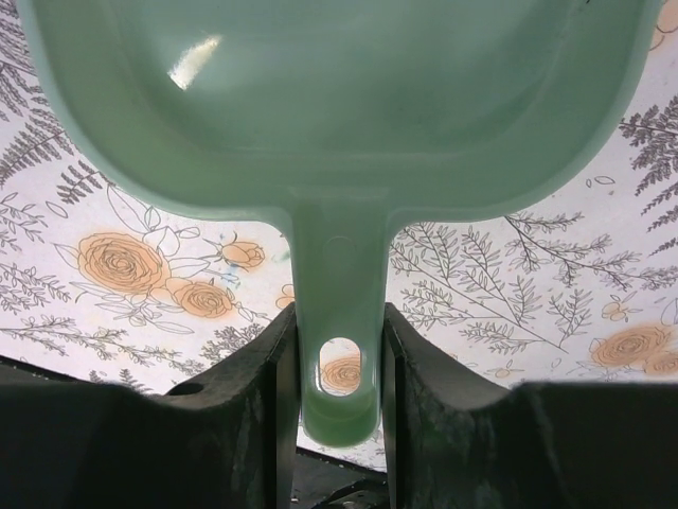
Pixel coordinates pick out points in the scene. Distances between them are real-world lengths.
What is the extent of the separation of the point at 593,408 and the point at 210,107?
0.12 meters

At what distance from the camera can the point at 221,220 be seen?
0.11 meters

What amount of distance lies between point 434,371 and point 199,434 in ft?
0.17

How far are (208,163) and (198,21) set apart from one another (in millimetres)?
38

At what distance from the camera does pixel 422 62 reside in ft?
0.38

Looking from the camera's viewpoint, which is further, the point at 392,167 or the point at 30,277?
the point at 30,277

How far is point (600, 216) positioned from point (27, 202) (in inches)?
9.52

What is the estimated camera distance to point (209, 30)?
113 millimetres

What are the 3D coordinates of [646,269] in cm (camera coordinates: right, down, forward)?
(15.2, 0.5, 20.6)

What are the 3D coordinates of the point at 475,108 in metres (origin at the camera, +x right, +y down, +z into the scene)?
(0.039, -0.044, 0.121)

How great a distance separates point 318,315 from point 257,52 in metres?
0.08

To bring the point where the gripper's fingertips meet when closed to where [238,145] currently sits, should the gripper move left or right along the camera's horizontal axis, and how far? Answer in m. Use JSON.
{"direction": "left", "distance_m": 0.029}

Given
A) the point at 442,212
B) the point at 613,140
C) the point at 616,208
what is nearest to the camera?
the point at 442,212

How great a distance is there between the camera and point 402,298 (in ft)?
0.70

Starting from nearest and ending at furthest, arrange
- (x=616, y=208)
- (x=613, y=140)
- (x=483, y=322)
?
(x=613, y=140)
(x=616, y=208)
(x=483, y=322)

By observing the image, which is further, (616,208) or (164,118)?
(616,208)

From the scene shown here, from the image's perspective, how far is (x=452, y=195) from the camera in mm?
111

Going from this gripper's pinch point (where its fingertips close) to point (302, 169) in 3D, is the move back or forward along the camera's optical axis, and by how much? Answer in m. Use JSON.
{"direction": "back", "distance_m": 0.031}

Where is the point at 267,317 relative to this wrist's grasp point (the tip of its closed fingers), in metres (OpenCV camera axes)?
(-0.039, 0.012, 0.072)

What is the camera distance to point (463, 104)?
12.1 centimetres

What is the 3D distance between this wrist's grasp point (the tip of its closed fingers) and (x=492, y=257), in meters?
0.09

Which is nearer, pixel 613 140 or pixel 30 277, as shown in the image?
pixel 613 140

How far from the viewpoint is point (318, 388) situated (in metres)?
0.13

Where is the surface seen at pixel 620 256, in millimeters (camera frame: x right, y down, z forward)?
(134, -1, 199)

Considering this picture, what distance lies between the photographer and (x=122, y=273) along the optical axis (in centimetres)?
19.5

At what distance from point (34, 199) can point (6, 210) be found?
15mm

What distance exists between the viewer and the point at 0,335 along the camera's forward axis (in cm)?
22.4
